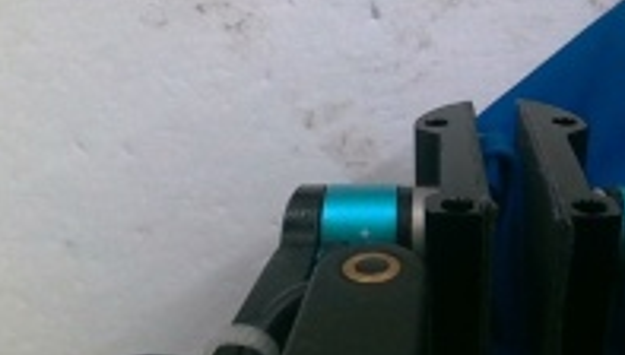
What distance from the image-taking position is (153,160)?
0.395 feet

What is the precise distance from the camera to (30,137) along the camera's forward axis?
123 millimetres

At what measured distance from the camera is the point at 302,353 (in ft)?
0.20

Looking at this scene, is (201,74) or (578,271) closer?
(578,271)

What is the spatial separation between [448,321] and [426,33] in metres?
0.07

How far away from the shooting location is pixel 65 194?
0.12 metres

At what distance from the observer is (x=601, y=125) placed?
0.363 feet

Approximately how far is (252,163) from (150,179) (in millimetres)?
16

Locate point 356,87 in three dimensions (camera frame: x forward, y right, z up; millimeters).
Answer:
(127, 8, 17)

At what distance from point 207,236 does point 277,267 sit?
0.111 feet

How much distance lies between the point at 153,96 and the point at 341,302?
0.233 feet

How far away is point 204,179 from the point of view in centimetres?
11.9

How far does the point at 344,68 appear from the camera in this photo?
12.9 centimetres

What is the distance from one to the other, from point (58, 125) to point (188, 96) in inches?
0.84

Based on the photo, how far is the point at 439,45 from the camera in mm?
132

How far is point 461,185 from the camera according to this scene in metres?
0.08

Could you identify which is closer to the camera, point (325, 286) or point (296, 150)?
point (325, 286)

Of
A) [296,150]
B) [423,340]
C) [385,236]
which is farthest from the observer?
[296,150]

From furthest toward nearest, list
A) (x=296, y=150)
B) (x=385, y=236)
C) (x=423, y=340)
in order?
(x=296, y=150) → (x=385, y=236) → (x=423, y=340)

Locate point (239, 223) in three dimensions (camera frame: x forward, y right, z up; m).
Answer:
(0.115, -0.011, -0.007)

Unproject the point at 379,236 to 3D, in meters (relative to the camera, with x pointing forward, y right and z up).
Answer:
(0.083, 0.008, -0.007)

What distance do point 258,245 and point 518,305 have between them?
0.140ft

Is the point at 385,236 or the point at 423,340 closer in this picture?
the point at 423,340
